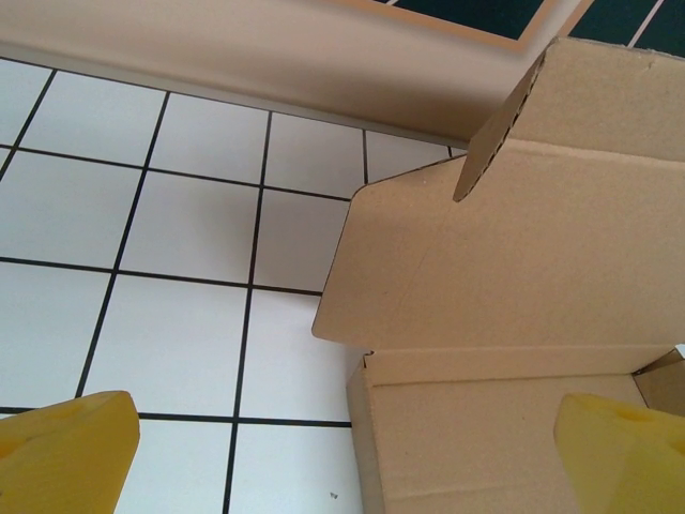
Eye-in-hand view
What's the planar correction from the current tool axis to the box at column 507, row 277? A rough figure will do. right: 0.09 metres, down: 0.04 metres
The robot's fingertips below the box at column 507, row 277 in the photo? yes
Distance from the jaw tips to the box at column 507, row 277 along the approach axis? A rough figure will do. about 0.14 metres
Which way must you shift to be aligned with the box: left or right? right
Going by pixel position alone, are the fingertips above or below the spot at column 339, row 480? above
